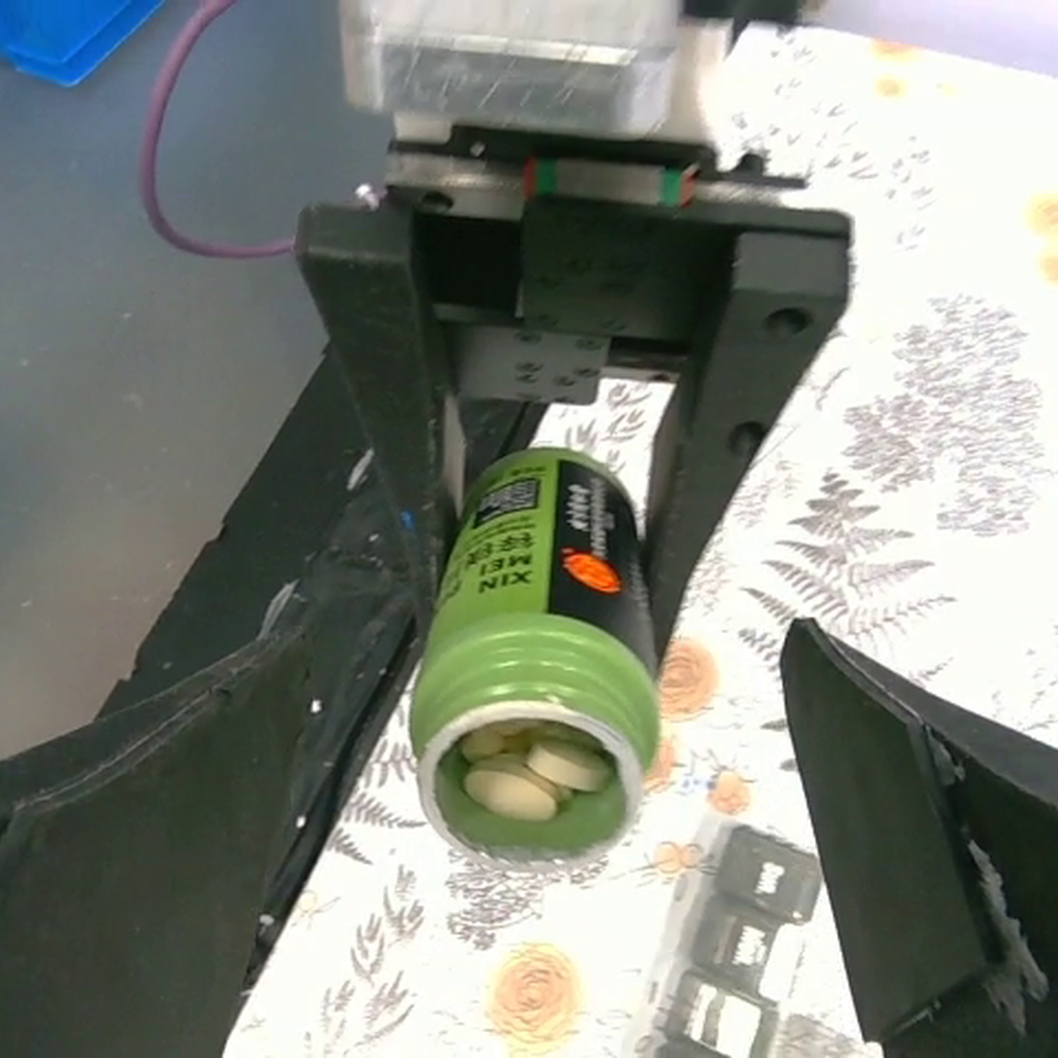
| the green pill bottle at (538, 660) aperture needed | 45 millimetres |
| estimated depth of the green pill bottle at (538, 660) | 154 millimetres |
